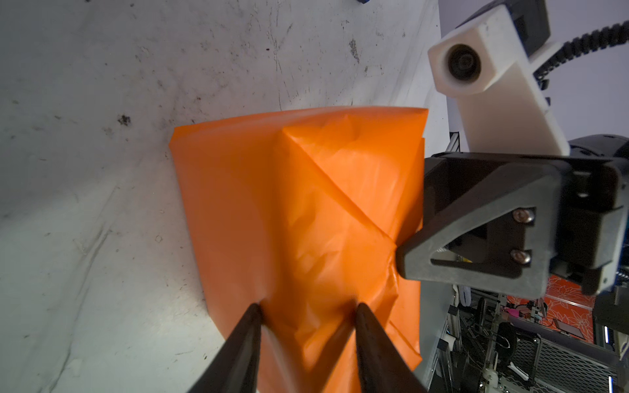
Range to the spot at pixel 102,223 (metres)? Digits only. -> 0.131
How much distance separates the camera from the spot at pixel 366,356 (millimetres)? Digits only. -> 74
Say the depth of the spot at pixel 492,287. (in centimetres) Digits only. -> 11.6
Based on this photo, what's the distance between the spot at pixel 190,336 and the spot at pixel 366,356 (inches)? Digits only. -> 6.2
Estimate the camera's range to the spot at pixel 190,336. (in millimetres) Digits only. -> 172
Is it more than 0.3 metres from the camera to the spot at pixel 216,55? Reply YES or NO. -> NO
